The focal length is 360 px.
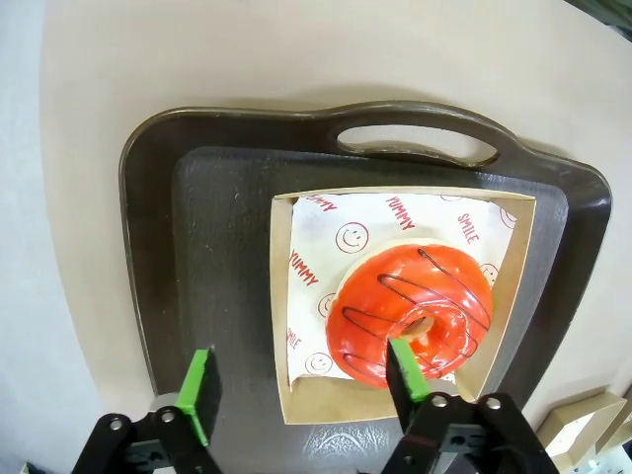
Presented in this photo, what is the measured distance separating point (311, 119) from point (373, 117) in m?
0.028

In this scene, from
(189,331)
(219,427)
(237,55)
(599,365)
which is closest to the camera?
(237,55)

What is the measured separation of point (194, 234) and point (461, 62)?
7.09 inches

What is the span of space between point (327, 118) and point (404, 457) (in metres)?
0.137

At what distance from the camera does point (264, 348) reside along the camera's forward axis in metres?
0.229

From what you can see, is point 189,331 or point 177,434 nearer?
point 177,434

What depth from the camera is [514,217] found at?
0.596ft

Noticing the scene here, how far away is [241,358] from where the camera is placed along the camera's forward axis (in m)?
0.230

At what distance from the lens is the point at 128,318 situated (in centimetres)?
21.2

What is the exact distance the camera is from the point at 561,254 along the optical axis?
21.7 cm

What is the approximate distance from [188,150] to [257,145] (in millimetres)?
36

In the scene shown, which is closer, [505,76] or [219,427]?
[505,76]

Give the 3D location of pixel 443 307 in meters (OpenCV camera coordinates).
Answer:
(0.067, 0.032, 0.169)

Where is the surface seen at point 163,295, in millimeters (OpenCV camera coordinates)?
(-88, 31, 201)

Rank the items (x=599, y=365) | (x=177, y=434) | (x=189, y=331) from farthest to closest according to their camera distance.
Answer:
(x=599, y=365) → (x=189, y=331) → (x=177, y=434)

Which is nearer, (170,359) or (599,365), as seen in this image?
(170,359)

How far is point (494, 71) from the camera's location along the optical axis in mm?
174

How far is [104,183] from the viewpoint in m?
0.176

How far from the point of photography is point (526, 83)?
6.98 inches

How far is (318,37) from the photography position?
0.161m

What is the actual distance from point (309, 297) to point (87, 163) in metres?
0.148

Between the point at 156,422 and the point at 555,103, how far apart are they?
26.8cm

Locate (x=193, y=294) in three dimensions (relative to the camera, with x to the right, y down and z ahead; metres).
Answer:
(-0.071, 0.031, 0.208)
